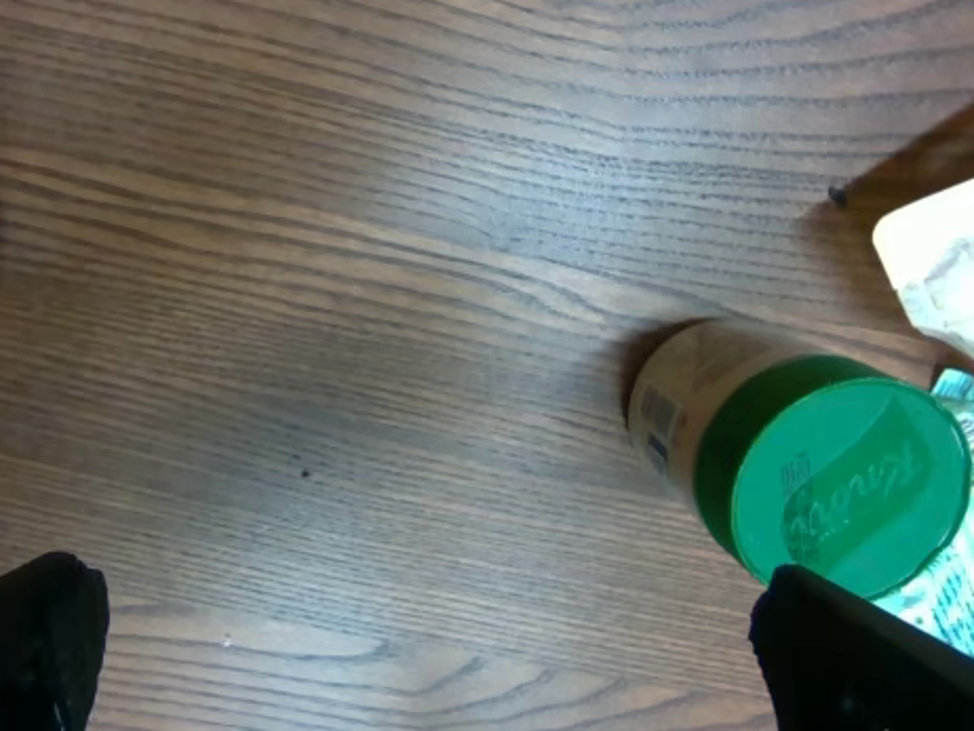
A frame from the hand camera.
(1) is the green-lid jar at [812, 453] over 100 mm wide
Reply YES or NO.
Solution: NO
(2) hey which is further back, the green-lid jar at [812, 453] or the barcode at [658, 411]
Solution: the barcode
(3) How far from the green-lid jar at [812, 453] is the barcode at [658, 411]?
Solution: 2.2 in
